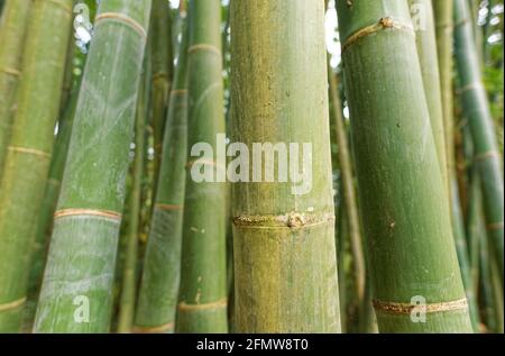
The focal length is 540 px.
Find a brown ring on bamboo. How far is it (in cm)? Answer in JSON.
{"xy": [283, 220], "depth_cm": 54.0}
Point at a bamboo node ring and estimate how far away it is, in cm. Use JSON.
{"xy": [425, 307], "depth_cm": 62.4}
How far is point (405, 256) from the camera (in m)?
0.627
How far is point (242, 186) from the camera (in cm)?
55.8
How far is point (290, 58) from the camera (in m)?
0.552
